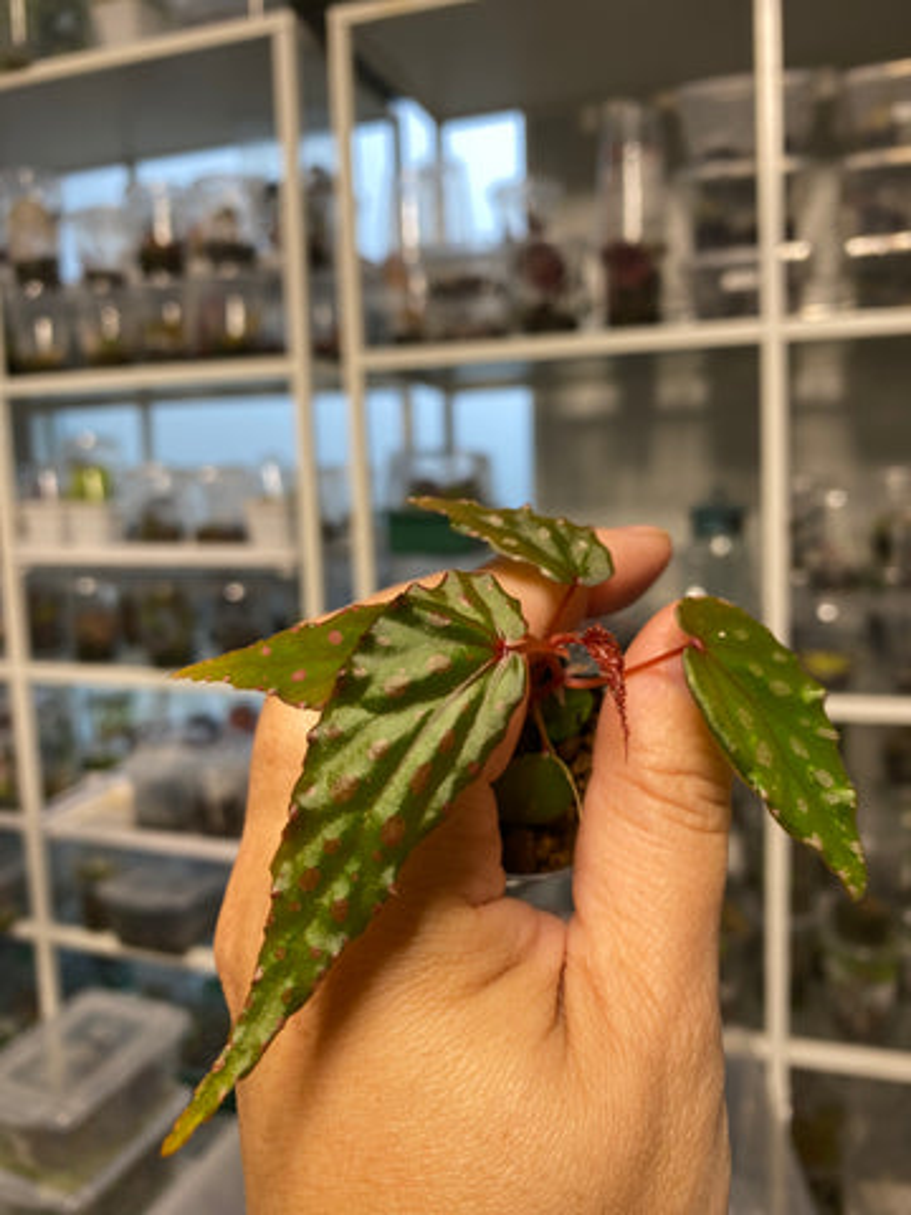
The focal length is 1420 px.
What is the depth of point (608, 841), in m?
0.556
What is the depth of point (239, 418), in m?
1.940
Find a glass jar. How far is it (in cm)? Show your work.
Location: (631, 211)
Opposite edges: (626, 99), (633, 322)
Size in the image = √((633 − 626)² + (322 − 99)²) = 223 px
Physical size ≈ 22.0 cm
Depth = focal length × physical size / size in the image = 1420 × 22.0 / 223 = 140.1 cm
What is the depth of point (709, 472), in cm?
164.7
